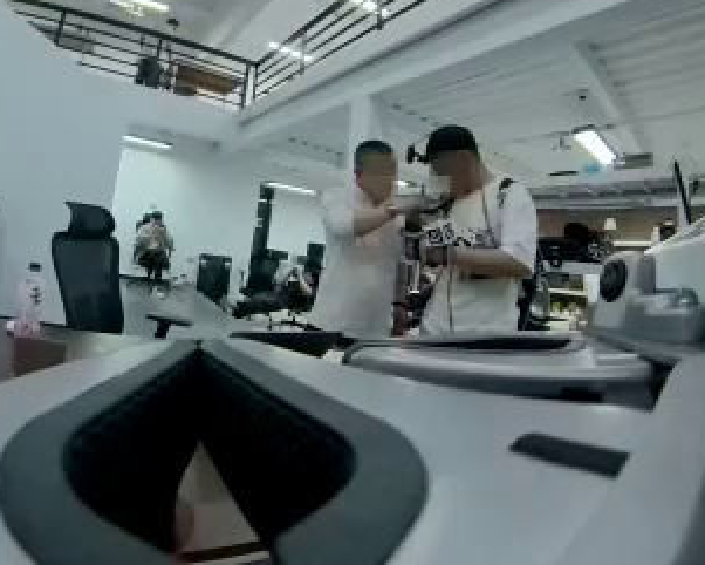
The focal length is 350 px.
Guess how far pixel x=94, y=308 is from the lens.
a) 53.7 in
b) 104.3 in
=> a
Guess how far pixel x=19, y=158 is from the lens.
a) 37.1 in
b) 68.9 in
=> b
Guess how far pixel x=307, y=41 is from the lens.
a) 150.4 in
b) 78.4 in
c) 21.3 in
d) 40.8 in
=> a
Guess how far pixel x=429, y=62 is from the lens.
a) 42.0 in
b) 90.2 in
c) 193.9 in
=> b
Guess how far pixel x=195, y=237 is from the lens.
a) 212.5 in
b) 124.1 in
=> a
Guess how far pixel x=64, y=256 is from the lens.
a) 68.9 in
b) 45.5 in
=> b
